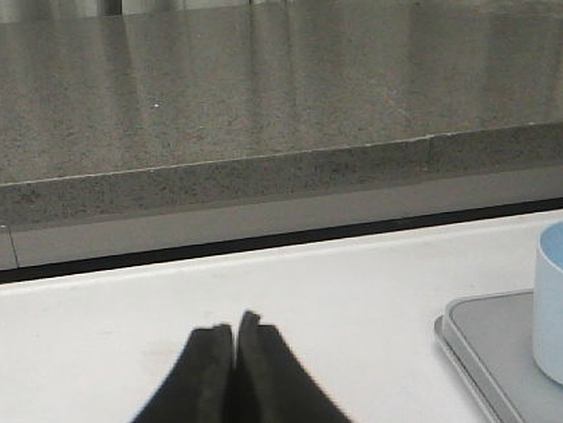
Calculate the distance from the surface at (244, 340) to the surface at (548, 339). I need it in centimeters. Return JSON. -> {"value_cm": 33.6}
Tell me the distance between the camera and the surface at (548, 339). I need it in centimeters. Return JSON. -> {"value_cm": 39.8}
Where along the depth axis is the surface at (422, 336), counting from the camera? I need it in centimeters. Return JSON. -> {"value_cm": 50.5}
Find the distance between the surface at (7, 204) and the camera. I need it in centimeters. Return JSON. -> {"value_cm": 52.9}
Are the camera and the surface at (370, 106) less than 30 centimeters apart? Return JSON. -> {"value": false}
